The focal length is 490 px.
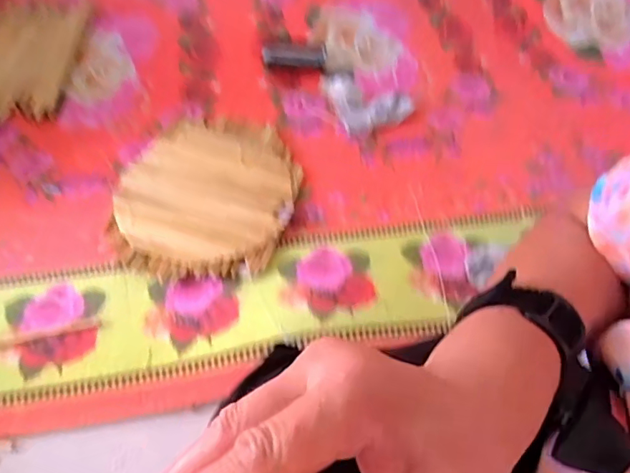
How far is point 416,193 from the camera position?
3.138 feet

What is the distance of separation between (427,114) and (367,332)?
0.543 meters

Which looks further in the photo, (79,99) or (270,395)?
(79,99)

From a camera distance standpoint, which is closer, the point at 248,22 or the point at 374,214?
the point at 374,214

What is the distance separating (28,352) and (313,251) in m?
0.483

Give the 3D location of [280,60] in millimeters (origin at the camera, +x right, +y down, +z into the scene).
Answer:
(-77, -396, 1104)

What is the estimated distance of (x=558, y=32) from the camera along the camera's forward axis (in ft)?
4.072

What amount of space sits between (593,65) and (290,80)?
732 millimetres

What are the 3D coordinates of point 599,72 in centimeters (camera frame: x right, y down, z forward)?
(67.5, -38.8, 115.4)

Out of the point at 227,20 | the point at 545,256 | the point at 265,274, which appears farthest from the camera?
the point at 227,20

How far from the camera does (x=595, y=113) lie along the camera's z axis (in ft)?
3.625

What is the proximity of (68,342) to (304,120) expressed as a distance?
0.602 m

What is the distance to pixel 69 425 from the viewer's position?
0.714 meters

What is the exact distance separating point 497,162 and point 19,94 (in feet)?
3.509

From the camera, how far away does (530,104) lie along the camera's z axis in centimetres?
109.2

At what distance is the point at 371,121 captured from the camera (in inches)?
40.48

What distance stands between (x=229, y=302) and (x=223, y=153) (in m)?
0.320

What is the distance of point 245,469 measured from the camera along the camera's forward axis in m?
0.144

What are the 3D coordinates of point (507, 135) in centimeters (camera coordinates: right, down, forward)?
(43.5, -22.7, 110.1)

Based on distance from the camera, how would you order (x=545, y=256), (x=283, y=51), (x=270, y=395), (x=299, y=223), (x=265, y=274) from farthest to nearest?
(x=283, y=51), (x=299, y=223), (x=265, y=274), (x=545, y=256), (x=270, y=395)

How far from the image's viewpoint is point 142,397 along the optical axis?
732 millimetres

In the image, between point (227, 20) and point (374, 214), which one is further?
point (227, 20)

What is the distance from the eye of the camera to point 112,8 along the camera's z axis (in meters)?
1.316
